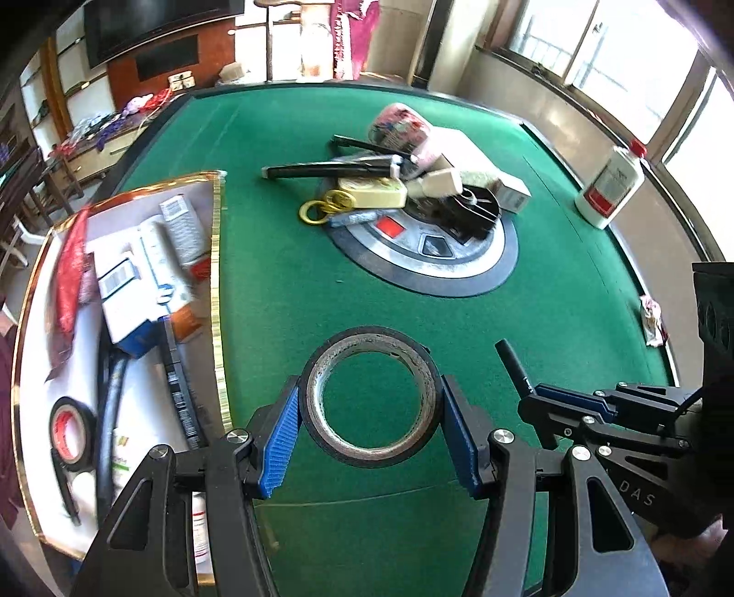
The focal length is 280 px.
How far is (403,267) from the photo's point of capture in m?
0.242

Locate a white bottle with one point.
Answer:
[610, 184]

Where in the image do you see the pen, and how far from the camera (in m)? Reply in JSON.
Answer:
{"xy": [509, 358], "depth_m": 0.164}

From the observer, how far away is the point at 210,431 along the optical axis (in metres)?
0.152

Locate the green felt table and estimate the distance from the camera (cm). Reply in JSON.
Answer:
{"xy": [275, 294], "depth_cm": 21.2}

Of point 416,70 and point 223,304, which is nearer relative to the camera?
point 223,304

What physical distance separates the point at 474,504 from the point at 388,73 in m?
2.161

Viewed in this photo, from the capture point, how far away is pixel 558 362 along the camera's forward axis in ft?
0.735

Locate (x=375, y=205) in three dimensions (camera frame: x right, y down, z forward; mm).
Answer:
(7, -98, 251)

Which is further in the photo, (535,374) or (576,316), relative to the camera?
(576,316)

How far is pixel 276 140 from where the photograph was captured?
12.38 inches

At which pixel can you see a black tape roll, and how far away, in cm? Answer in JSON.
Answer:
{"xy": [367, 338], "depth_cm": 11.8}

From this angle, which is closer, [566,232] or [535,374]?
[535,374]

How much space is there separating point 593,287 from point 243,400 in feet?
1.341

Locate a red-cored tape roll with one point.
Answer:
(69, 432)

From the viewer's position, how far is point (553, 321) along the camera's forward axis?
24.5cm

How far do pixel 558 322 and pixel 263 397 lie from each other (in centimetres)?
28.2

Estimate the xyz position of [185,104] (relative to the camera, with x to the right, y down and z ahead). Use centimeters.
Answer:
(-37.1, -41.8, 36.4)

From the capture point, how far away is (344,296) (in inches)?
8.67

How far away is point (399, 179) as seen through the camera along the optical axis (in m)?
0.261

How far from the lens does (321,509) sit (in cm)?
14.6

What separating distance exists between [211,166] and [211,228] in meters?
0.154

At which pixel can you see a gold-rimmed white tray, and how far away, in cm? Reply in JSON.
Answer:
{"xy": [216, 276], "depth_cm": 16.4}
